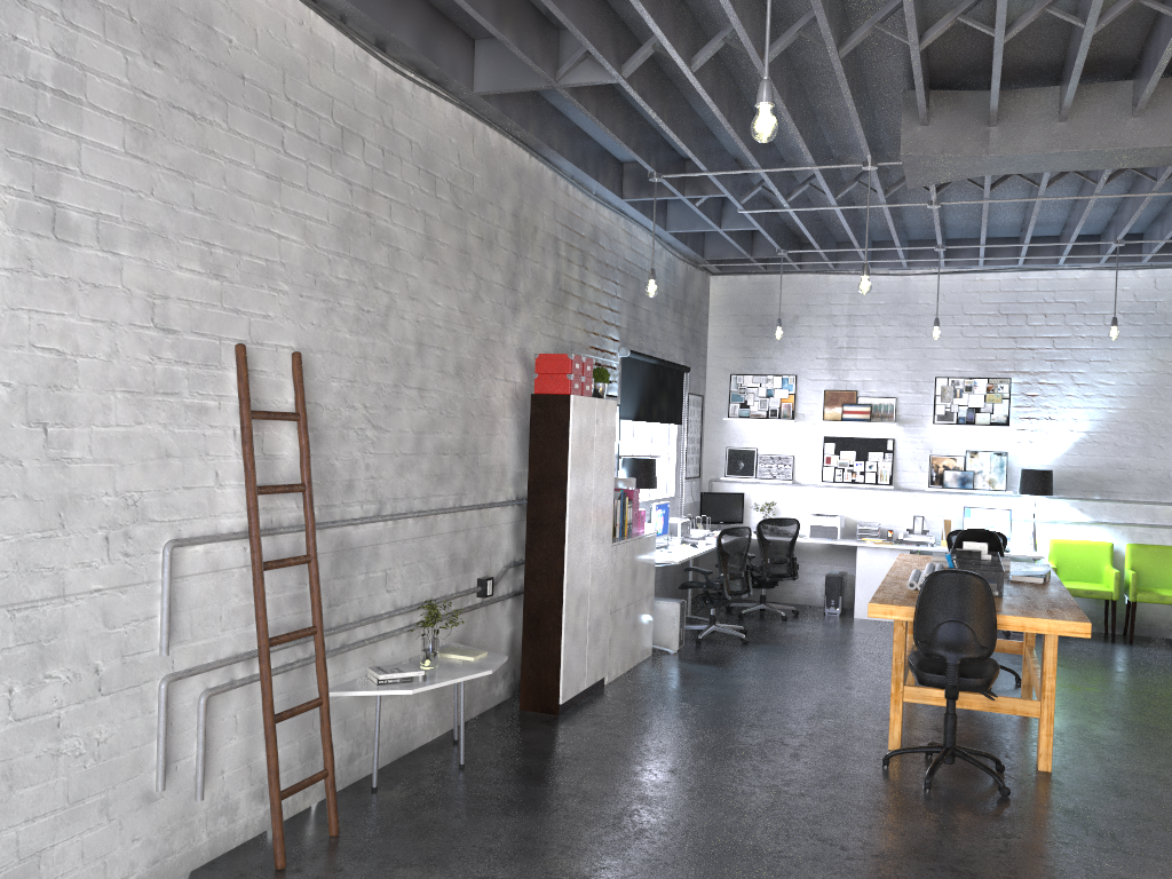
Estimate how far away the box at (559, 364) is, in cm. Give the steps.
Opposite edges: (535, 362), (582, 365)
Actual span ≈ 30.8 cm
Span in pixels = √((582 − 535)² + (365 − 362)²) = 47 px
Focal length ≈ 1010 px
Depth = focal length × actual span / span in pixels = 1010 × 30.8 / 47 = 661.9 cm
